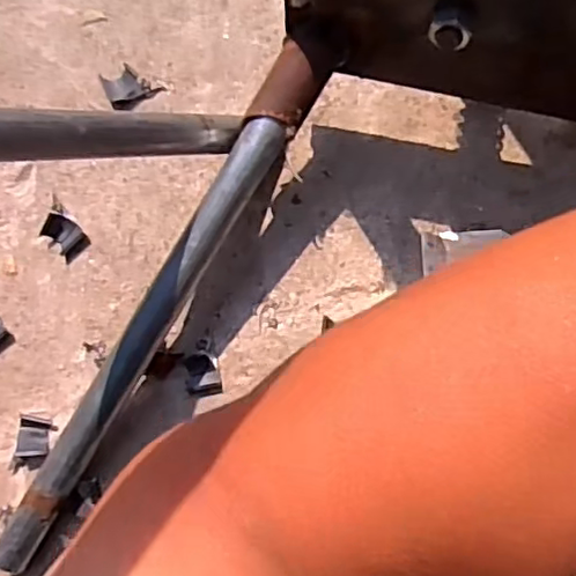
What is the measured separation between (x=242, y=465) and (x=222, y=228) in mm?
254

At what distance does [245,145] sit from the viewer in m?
0.408

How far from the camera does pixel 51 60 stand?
19.07 inches

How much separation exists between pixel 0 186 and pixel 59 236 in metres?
0.058

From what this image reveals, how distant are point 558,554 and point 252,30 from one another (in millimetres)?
389

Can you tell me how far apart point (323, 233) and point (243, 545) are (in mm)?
314

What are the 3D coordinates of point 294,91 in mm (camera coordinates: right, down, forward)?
(4, -112, 396)

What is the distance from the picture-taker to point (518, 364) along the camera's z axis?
173 millimetres

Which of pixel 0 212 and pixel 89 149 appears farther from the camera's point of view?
pixel 0 212

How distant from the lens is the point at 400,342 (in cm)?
18.4

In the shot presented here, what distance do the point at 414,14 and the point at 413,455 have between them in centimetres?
26.4

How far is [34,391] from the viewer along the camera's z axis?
486mm

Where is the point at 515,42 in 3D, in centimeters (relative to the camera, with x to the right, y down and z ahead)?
(11.9, -12.8, 36.0)

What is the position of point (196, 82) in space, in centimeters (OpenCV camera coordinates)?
(-6.4, -14.2, 47.8)

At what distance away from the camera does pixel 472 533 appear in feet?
0.571

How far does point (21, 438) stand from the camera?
0.480 metres

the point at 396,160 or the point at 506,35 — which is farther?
the point at 396,160

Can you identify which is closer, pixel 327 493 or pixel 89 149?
pixel 327 493

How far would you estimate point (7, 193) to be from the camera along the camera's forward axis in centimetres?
48.7

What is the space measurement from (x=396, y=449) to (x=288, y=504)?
29 millimetres

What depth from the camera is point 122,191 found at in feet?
1.577

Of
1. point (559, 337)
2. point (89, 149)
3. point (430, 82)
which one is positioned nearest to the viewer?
point (559, 337)

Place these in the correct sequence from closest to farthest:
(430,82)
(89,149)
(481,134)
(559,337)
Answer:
(559,337), (89,149), (430,82), (481,134)
